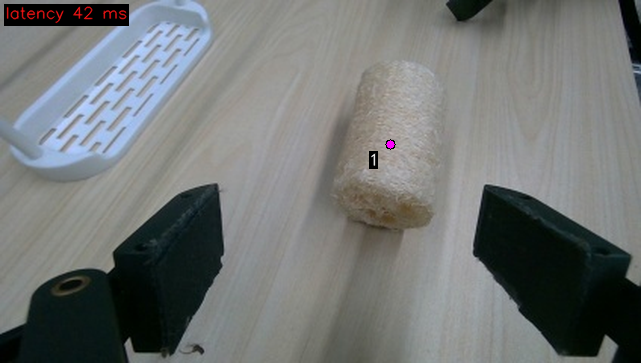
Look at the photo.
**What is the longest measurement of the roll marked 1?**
approx. 85 mm

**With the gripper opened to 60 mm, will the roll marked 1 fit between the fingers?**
yes

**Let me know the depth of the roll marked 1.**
approx. 144 mm

